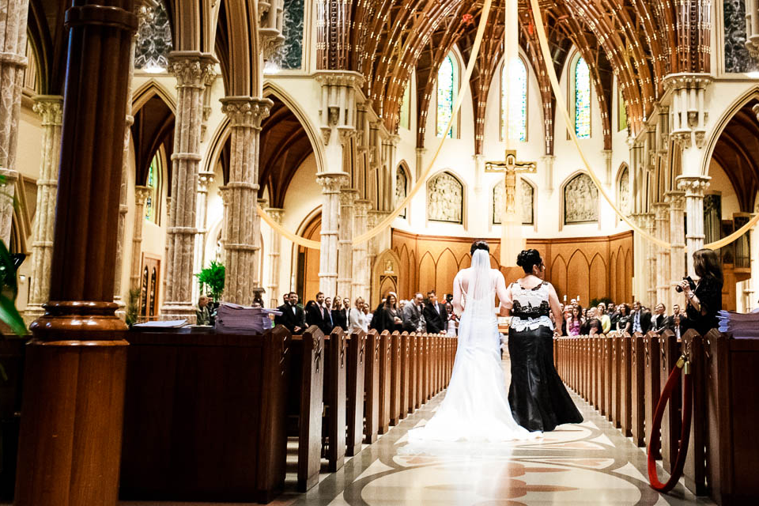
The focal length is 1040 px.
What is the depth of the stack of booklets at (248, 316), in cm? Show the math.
Edges: (218, 307), (279, 313)
Physical size ≈ 36.9 cm
Apparent size = √((279 - 218)² + (313 - 307)²) = 61 px
Distance from the camera = focal length × physical size / apparent size = 1040 × 36.9 / 61 = 629.1 cm
